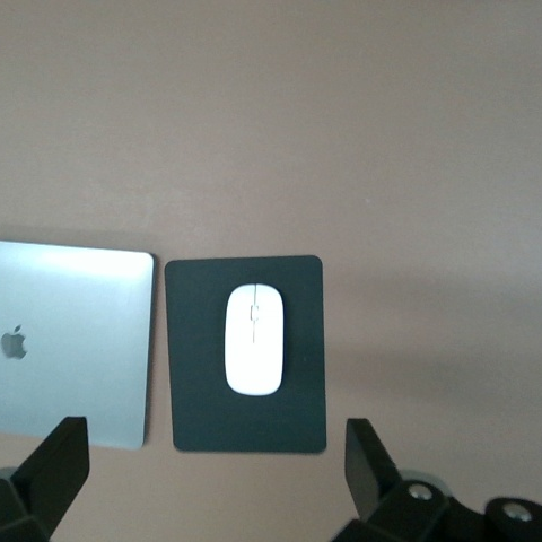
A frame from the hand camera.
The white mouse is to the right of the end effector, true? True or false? true
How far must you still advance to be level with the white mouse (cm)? 27.2 cm
